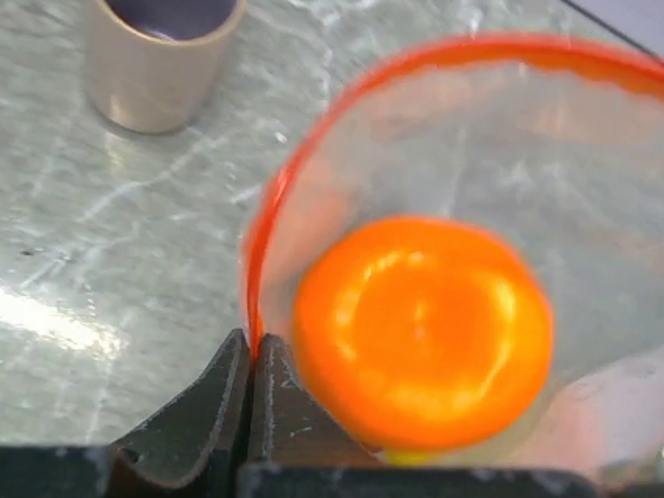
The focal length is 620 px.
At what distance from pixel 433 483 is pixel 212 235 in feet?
1.315

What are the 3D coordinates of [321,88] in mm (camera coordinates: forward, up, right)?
(489, 126, -9)

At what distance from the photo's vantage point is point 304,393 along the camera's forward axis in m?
0.102

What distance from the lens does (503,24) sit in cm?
58.6

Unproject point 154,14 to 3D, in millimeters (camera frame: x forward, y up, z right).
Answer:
(408, 157, -119)

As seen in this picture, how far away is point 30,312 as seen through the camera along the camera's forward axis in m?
0.364

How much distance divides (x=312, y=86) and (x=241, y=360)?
39.6 cm

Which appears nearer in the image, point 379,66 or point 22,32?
point 22,32

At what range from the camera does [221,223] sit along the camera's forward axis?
1.404 feet

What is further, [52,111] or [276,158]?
[276,158]

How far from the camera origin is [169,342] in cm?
39.3

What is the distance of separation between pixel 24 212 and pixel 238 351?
31.1cm

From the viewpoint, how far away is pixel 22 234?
0.374 meters

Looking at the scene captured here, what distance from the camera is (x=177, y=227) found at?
1.361 feet

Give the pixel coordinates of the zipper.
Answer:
[445, 50]

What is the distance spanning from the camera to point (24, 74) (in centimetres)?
40.0

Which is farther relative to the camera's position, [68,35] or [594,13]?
[594,13]

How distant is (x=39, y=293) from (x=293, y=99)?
0.771ft
